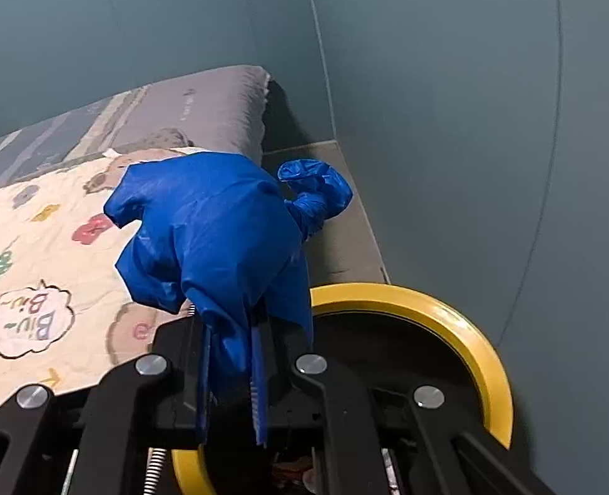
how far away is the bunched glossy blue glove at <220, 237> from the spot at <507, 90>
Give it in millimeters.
338mm
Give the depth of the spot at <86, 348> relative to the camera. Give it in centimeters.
39.0cm
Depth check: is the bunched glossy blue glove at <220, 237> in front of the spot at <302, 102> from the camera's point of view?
yes
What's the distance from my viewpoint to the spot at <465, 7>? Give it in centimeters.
32.8cm
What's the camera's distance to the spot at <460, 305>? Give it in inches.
21.8in
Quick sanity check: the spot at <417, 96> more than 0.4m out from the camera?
yes
